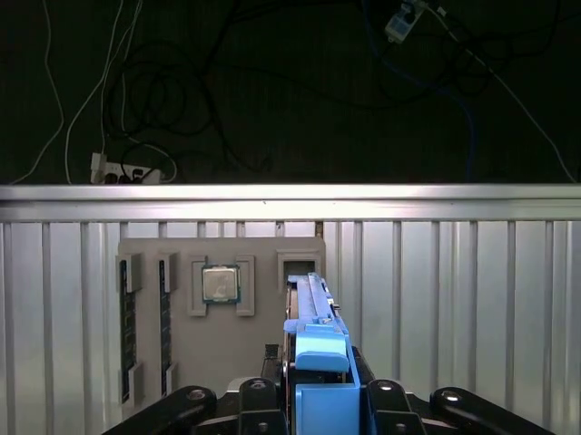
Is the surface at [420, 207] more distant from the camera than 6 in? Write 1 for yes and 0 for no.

1

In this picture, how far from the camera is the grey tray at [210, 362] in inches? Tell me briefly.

Approximately 14.1 in.

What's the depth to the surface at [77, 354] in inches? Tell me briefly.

Approximately 14.5 in.

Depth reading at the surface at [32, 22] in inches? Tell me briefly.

Roughly 46.9 in from the viewpoint.

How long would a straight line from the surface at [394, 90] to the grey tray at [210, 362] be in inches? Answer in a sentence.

I'd say 44.1 in.

